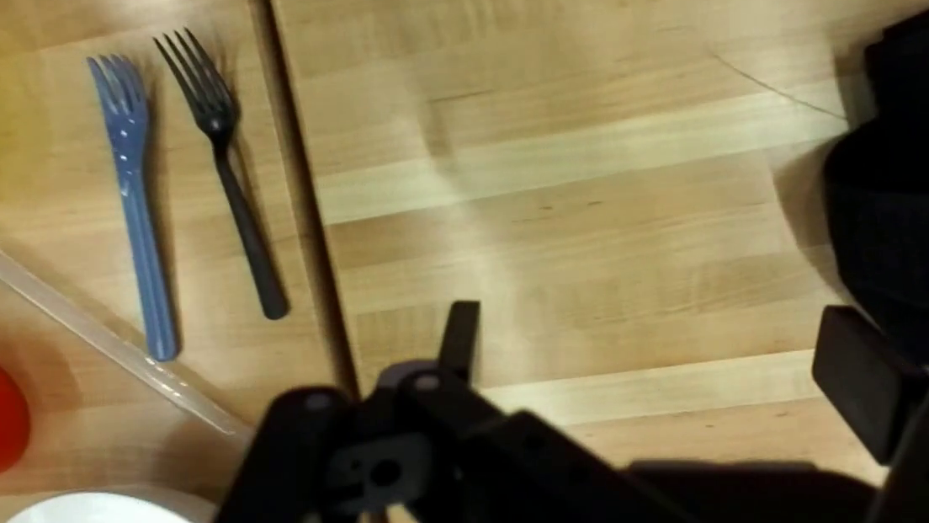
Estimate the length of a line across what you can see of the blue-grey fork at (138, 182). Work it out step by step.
True span ≈ 17.0 cm
Edge pixels: (112, 55), (175, 356)
Span in the image = √((175 − 112)² + (356 − 55)²) = 308 px
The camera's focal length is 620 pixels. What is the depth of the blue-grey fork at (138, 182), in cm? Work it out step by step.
Distance = focal length × true span / span in the image = 620 × 17.0 / 308 = 34.2 cm
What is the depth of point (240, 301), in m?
0.353
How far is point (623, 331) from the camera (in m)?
0.328
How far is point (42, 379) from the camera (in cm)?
37.8
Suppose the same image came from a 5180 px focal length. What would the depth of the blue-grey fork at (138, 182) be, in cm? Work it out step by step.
Distance = focal length × true span / span in the image = 5180 × 17.0 / 308 = 285.9 cm
